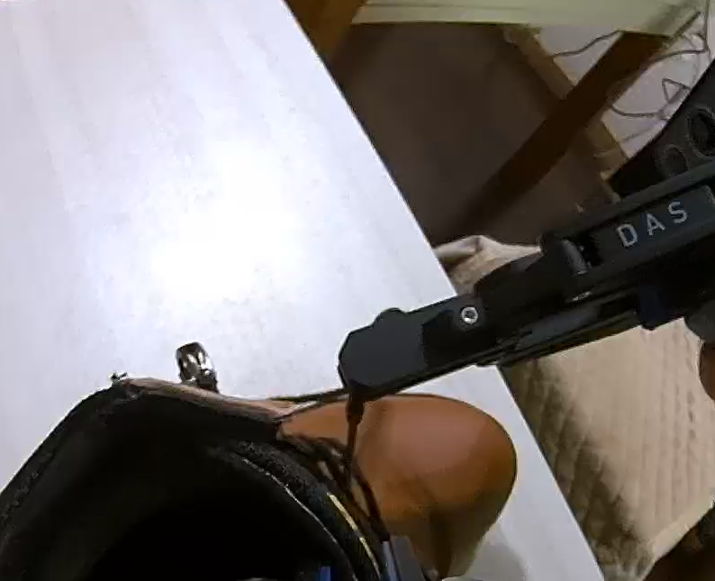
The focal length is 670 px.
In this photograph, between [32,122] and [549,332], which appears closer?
[549,332]

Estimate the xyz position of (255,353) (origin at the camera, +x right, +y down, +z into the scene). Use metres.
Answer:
(-0.053, 0.032, 0.348)

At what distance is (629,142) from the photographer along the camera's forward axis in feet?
5.522

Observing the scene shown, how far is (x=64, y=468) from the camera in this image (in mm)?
122

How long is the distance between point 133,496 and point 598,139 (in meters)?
1.859

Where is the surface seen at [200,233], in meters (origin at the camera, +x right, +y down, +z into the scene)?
(-0.087, -0.033, 0.369)

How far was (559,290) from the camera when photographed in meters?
0.186

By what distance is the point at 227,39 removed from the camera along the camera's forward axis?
45.6 cm

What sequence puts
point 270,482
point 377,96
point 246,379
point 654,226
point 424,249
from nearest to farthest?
point 270,482
point 654,226
point 246,379
point 424,249
point 377,96

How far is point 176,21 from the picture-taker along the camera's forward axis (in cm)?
44.7

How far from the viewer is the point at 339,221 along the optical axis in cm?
41.3

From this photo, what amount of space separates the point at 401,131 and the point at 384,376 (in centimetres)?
141.4

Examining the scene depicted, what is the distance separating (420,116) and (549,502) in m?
1.371

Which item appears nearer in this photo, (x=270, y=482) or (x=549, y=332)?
(x=270, y=482)

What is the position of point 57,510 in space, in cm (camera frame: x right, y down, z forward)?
(-6.2, 4.3, 12.2)

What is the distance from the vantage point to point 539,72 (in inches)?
75.68

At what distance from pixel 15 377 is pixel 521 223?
1416 mm

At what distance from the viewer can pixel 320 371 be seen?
0.358m

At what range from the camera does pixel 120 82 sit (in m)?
0.398

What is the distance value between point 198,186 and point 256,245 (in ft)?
0.165

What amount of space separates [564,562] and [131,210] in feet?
1.034

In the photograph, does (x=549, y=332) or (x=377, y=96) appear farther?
(x=377, y=96)

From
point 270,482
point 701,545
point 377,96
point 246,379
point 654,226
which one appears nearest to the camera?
point 270,482
